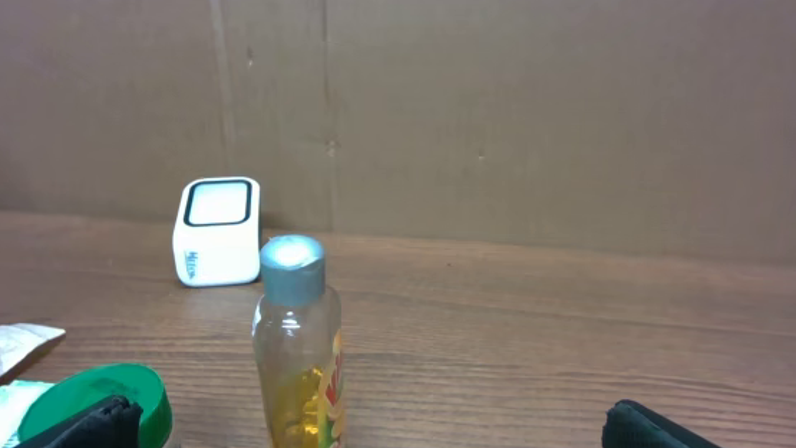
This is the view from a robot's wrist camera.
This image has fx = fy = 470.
To set a cup at the far right of the pair in the image, next to which object should it go, the green-lidded jar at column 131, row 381 or the yellow bottle at column 296, row 319? The yellow bottle.
Suppose two grippers wait at opposite side edges of the image. Which one, left or right, has the longer reach to the green-lidded jar? Right.
